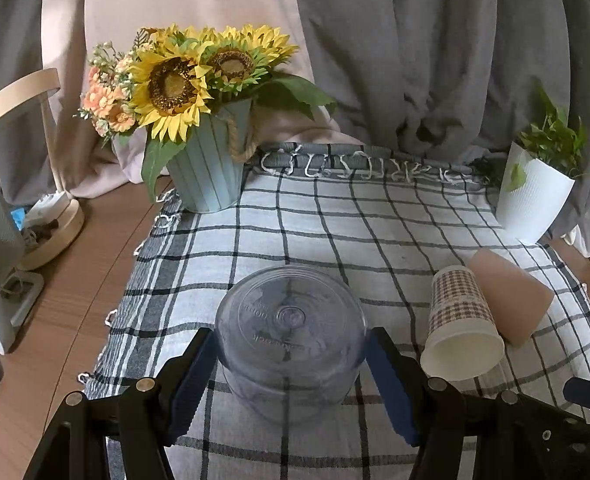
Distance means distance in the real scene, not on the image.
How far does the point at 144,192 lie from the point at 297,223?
0.314 metres

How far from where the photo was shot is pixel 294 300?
4.32 inches

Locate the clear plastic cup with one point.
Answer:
(289,337)

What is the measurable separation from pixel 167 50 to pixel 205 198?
216 millimetres

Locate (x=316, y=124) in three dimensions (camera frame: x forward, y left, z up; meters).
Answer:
(0.473, -0.040, 0.219)

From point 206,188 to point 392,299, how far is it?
10.86 inches

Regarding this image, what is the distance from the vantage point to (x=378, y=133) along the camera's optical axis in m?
0.464

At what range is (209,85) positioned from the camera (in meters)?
0.205

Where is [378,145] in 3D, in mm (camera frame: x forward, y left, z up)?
(482, -160, 184)

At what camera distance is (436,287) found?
0.738 ft

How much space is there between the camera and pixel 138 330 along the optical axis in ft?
0.722

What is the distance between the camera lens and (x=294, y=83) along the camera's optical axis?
0.341m

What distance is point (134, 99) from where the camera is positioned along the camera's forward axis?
7.66 inches

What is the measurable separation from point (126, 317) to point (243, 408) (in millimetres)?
158

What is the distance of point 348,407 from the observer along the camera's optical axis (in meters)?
0.176

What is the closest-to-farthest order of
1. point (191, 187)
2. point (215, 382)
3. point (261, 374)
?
point (261, 374) < point (215, 382) < point (191, 187)

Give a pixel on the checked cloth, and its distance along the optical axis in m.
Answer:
[381,228], 0.355 m

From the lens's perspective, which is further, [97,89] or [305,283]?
[97,89]

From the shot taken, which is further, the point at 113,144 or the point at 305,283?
the point at 113,144
